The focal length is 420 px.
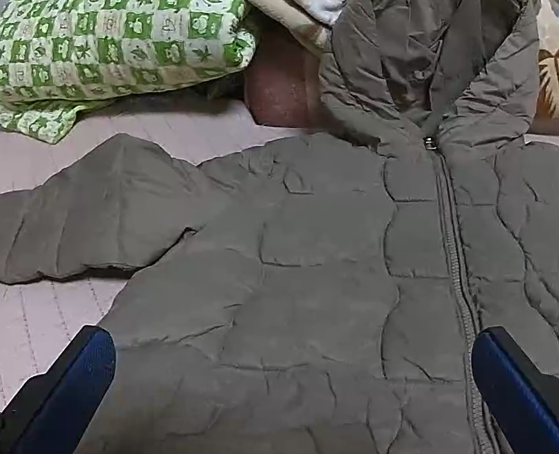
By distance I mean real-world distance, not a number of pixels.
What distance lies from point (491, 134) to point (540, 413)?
1.423 ft

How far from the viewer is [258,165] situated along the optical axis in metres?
0.445

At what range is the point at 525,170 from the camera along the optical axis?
1.294 feet

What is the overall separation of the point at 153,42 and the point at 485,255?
46.6 centimetres

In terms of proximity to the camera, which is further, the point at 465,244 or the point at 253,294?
the point at 465,244

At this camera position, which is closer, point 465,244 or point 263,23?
point 465,244

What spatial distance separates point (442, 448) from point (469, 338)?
0.271 ft

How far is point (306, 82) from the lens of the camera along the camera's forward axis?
23.19 inches

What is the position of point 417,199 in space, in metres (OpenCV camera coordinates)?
(0.127, -0.024, 0.375)

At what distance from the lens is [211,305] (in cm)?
28.2

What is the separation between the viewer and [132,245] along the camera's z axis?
33.2 cm

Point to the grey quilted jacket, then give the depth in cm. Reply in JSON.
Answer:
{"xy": [367, 298], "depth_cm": 28.1}

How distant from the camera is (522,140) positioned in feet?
1.476

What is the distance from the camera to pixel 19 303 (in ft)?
1.082

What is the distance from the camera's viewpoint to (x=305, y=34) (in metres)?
0.512

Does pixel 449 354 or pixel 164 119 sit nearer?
pixel 449 354

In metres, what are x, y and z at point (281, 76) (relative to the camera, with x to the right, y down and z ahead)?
(0.002, -0.222, 0.598)

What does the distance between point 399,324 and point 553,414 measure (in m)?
0.196

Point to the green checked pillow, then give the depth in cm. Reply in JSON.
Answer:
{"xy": [119, 29], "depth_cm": 50.3}
